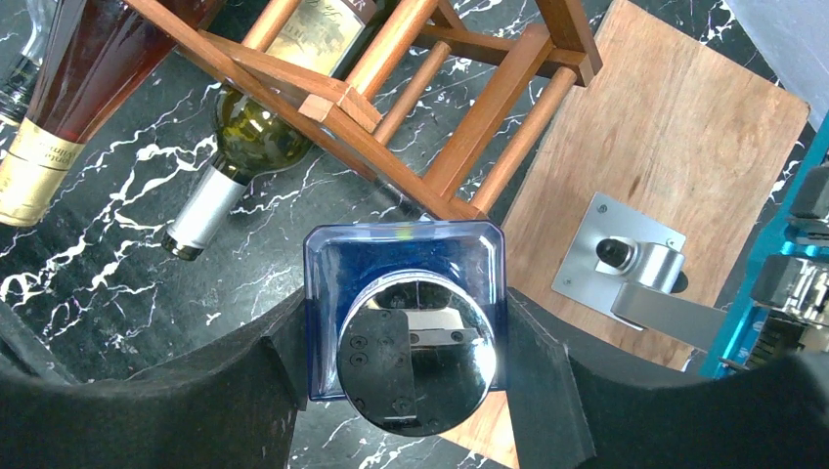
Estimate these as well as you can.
If someone wants to set a spoon beside the gold foil cap at (41,156) on the same side as the gripper, which side, right or left, in the camera's view should they use? Answer: Right.
If the robot finishes with the gold foil cap at (41,156) and moves on to the wine bottle at (332,26), is its sideways motion in the image to the left or right? Answer: Right.
Scanning this photo from top to bottom, which do you reach first, the wine bottle at (332,26) or the gold foil cap at (41,156)? Answer: The wine bottle.
